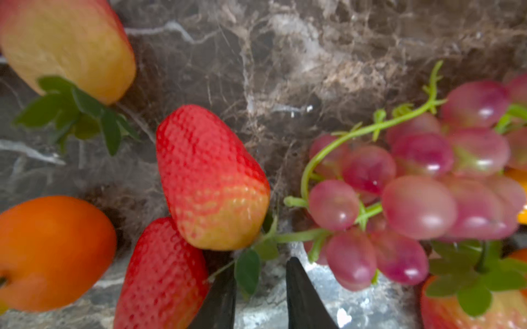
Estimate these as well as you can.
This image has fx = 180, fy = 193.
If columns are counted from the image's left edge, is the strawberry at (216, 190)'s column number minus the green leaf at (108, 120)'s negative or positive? Positive.
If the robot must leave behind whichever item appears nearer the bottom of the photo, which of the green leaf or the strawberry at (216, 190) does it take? The green leaf.
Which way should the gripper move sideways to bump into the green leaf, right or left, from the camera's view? Left.
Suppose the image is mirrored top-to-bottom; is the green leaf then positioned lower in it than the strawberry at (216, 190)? Yes.
